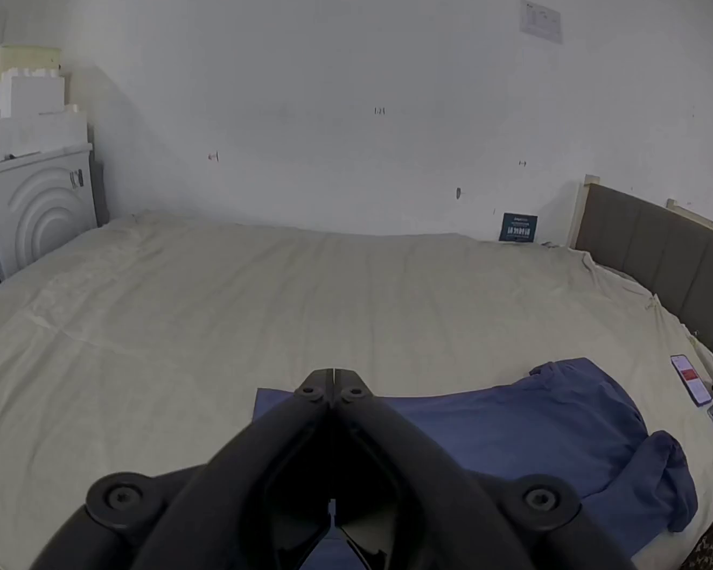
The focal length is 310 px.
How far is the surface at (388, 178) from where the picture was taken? I'd say 1093 mm.
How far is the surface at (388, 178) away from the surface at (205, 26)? Looks like 960 mm.
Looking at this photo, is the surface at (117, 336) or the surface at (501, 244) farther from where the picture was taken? The surface at (501, 244), I'd say.
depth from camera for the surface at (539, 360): Approximately 525 mm.
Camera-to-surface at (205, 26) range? Depth: 776 mm.
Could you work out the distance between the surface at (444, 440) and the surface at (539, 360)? That's roughly 282 mm.
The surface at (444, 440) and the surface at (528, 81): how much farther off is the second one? Around 524 mm deeper.
